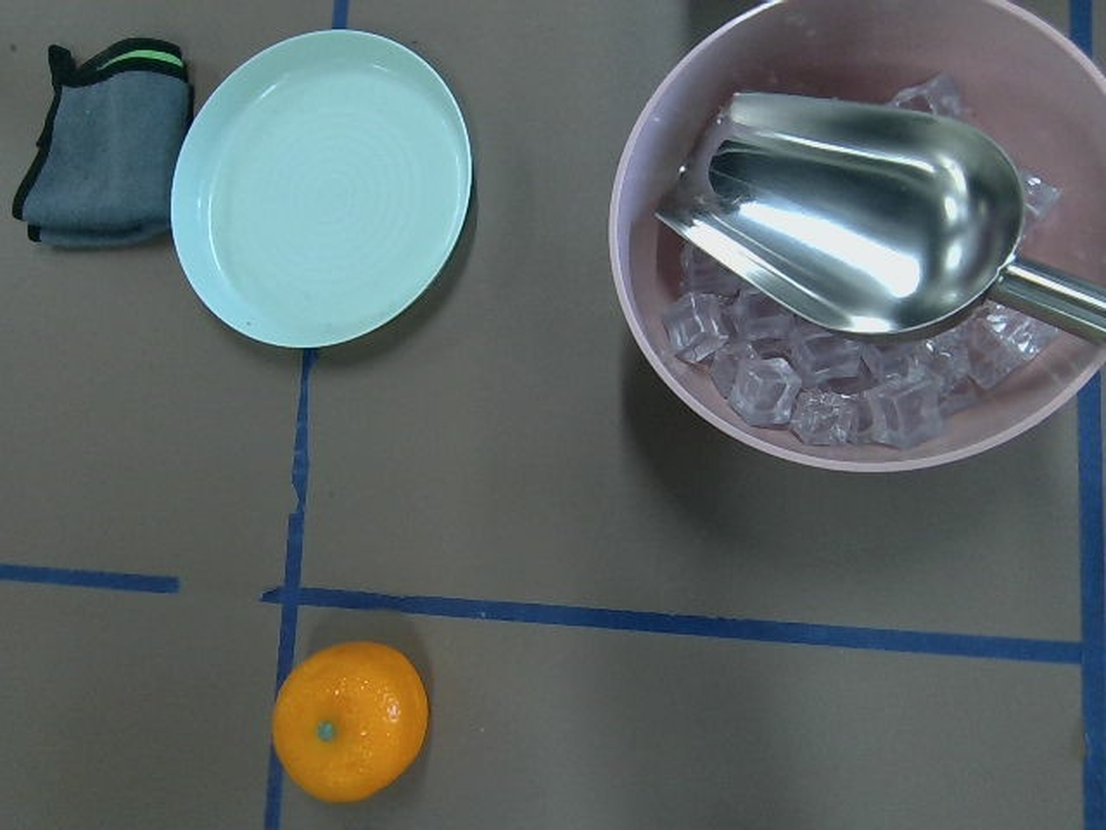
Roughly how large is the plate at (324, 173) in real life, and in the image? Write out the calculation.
True size ~ 18.9 cm
Opposite edges: (205, 304), (436, 73)
Size in the image = sqrt((436 - 205)**2 + (304 - 73)**2) = 327 px
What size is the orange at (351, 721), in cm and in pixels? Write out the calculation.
True size ~ 7.1 cm
Opposite edges: (318, 654), (383, 786)
Size in the image = sqrt((383 - 318)**2 + (786 - 654)**2) = 147 px
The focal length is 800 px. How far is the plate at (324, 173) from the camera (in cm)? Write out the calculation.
Distance from the camera = focal length * true size / size in the image = 800 * 18.9 / 327 = 46.2 cm
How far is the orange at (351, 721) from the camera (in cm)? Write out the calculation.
Distance from the camera = focal length * true size / size in the image = 800 * 7.1 / 147 = 38.6 cm
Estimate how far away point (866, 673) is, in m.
0.38
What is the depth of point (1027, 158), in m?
0.35
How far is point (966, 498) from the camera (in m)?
0.38
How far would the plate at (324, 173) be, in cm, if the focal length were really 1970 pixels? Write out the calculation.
Distance from the camera = focal length * true size / size in the image = 1970 * 18.9 / 327 = 113.9 cm
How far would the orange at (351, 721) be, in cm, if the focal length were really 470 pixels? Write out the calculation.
Distance from the camera = focal length * true size / size in the image = 470 * 7.1 / 147 = 22.7 cm
